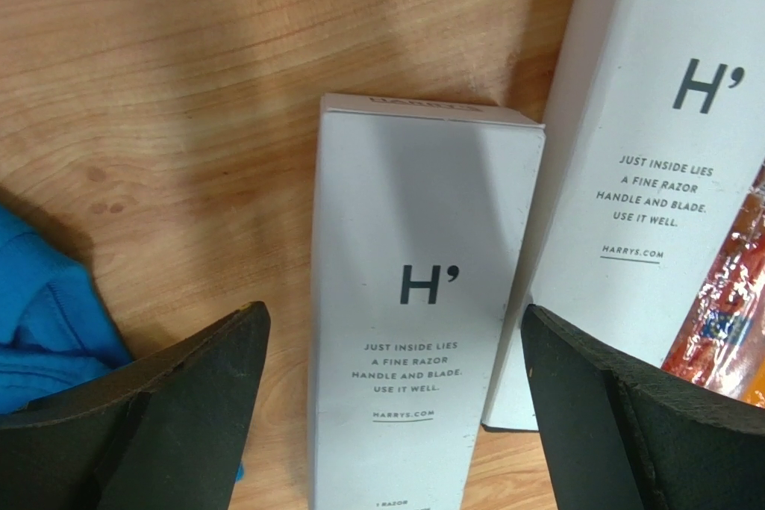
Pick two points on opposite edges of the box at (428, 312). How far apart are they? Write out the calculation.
Physical size ≈ 5.6 cm
Endpoints: (313, 305), (502, 318)
Size in the image = sqrt((502 - 313)^2 + (318 - 305)^2) = 189 px
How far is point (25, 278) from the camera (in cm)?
14.1
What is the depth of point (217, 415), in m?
0.106
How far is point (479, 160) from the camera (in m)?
0.122
